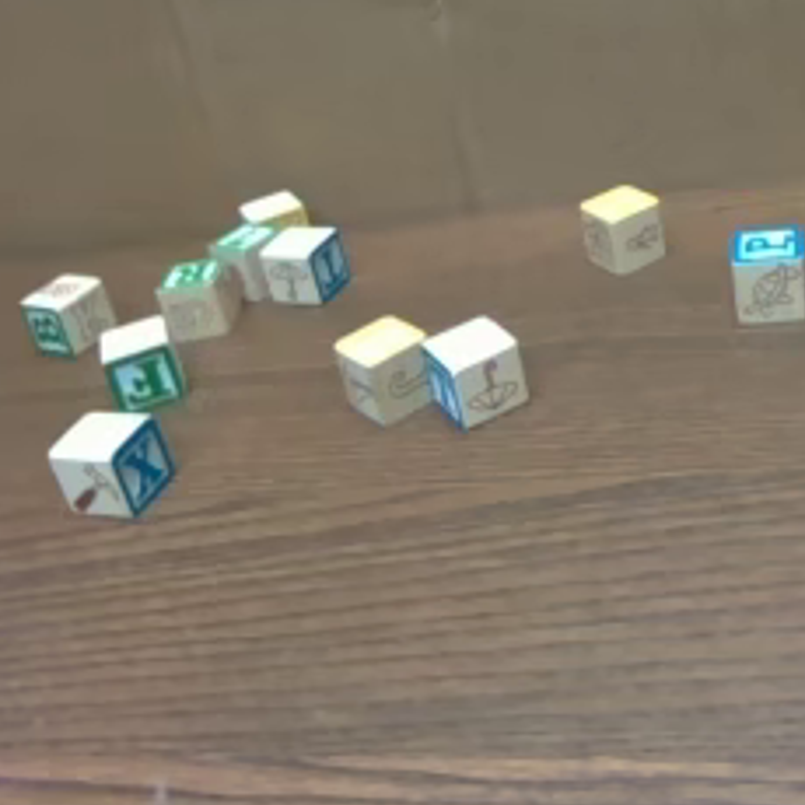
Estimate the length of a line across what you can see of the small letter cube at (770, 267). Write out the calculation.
True span ≈ 4.1 cm
Opposite edges: (770, 229), (770, 323)
Span in the image = 323 - 229 = 94 px
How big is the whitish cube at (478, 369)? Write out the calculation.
True span ≈ 3.8 cm
Opposite edges: (430, 393), (515, 351)
Span in the image = sqrt((515 - 430)^2 + (393 - 351)^2) = 95 px
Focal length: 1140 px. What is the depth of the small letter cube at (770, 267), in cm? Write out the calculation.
Distance from the camera = focal length * true span / span in the image = 1140 * 4.1 / 94 = 49.7 cm
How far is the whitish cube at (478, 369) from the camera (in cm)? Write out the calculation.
Distance from the camera = focal length * true span / span in the image = 1140 * 3.8 / 95 = 45.6 cm
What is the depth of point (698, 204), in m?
0.614
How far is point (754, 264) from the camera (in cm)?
47.9
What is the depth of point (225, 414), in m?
0.502
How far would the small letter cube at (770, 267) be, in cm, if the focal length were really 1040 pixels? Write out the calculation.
Distance from the camera = focal length * true span / span in the image = 1040 * 4.1 / 94 = 45.4 cm
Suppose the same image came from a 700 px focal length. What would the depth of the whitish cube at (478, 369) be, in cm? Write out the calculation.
Distance from the camera = focal length * true span / span in the image = 700 * 3.8 / 95 = 28.0 cm
